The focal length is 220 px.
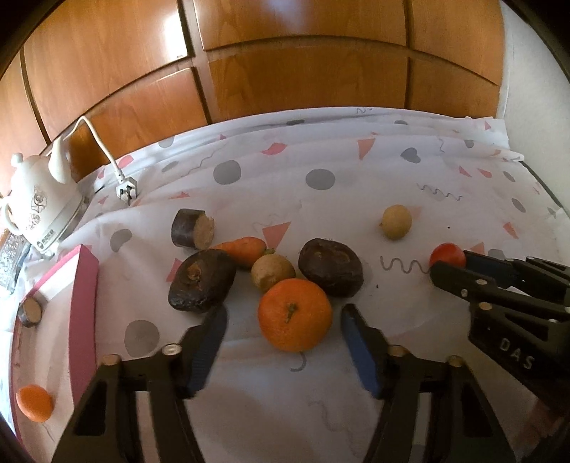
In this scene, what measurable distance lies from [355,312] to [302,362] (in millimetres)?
41

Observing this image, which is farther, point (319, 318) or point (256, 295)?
point (256, 295)

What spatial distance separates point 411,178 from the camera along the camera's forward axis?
0.21m

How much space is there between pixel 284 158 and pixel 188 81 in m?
0.24

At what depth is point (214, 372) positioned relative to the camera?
107 millimetres

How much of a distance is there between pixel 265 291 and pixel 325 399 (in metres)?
0.07

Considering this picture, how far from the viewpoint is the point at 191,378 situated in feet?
0.21

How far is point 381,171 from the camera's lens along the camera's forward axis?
218mm

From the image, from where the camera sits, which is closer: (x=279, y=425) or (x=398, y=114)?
(x=279, y=425)

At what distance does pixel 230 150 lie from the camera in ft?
0.91

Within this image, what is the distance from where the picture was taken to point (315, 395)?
9.6 cm

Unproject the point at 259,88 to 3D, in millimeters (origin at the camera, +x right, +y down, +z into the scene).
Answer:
(-38, -263, 291)

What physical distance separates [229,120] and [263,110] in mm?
62

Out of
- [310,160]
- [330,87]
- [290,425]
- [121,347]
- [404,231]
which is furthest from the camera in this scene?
[330,87]

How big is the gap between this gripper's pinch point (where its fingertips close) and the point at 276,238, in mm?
60

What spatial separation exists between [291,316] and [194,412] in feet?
0.27

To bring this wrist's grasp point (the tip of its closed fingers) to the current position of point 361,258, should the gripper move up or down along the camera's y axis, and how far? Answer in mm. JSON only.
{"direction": "up", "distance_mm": 27}

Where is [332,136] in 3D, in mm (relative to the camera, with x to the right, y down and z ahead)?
(71, -159, 279)

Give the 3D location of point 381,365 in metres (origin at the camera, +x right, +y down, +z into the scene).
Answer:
(0.036, 0.043, 0.065)

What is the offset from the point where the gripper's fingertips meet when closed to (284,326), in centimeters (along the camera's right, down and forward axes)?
(0.1, 0.2, -3.3)

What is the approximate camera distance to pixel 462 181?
0.20 meters

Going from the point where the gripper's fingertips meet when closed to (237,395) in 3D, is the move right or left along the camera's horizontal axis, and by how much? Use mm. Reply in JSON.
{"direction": "left", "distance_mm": 25}

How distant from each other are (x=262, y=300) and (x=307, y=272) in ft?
0.10

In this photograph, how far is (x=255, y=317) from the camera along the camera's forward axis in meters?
0.13

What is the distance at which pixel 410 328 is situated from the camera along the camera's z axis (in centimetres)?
11.3

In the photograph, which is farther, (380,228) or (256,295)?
(380,228)

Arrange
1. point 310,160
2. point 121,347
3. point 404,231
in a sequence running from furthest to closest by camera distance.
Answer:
point 310,160 > point 404,231 > point 121,347
